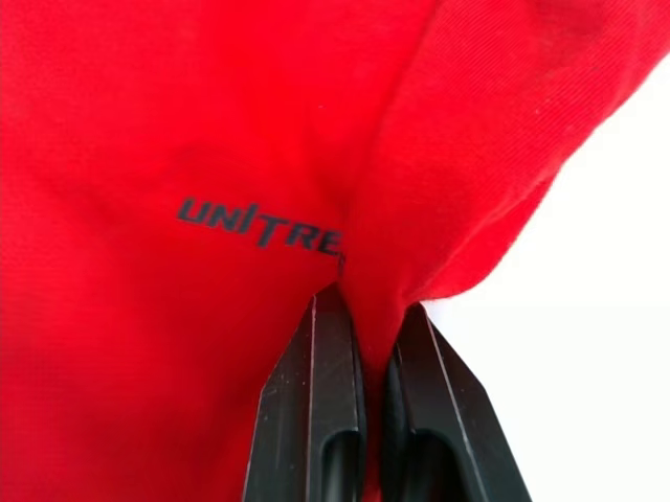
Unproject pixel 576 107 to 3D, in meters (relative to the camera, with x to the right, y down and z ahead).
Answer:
(0.039, -0.023, 0.065)

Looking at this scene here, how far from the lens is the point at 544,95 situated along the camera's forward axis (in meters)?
0.066

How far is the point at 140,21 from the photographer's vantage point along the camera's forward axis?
103 millimetres

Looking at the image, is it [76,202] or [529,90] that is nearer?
[529,90]

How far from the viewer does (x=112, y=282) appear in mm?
98

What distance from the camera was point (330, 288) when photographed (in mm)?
78

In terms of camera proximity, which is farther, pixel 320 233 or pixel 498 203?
pixel 320 233

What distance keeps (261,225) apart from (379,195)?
4.1cm

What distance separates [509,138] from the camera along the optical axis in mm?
64

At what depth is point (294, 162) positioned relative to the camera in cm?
10.0

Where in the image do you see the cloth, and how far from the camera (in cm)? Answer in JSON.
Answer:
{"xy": [210, 157], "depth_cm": 10.3}

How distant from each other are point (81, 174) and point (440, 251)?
0.299ft

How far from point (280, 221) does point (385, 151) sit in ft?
0.124

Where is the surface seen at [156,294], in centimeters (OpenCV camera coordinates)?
(-4.3, 1.1, 9.8)

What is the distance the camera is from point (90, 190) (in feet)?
0.336

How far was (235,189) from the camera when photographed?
101 millimetres

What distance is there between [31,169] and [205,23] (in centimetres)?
5.7
